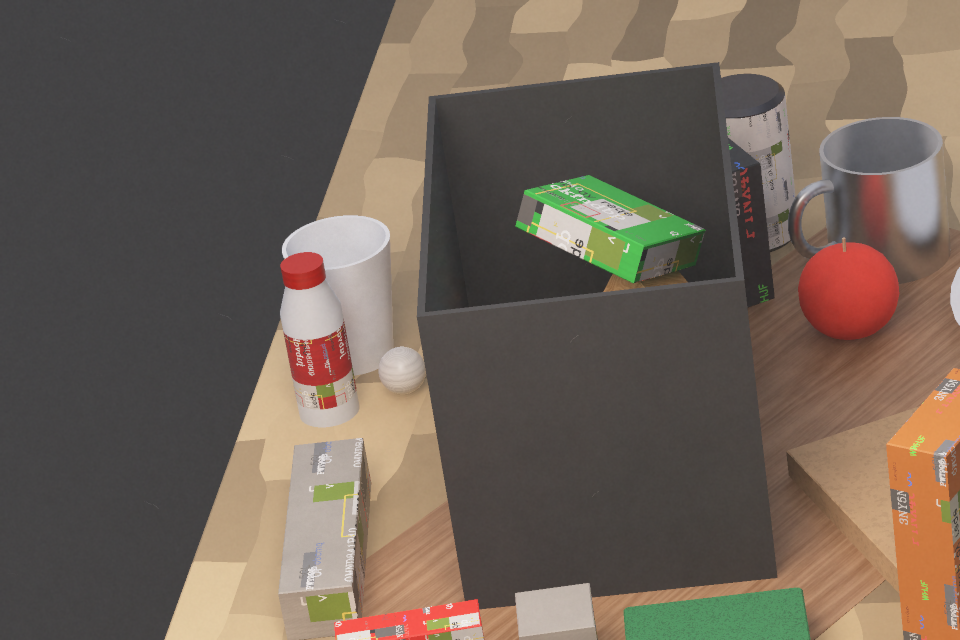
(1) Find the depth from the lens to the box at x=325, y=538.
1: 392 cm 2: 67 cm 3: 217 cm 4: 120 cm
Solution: 3
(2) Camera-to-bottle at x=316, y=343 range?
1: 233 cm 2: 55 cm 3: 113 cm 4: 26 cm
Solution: 1
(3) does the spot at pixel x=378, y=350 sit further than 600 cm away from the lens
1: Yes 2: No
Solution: 2
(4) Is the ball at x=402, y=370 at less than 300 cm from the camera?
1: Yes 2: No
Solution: 1
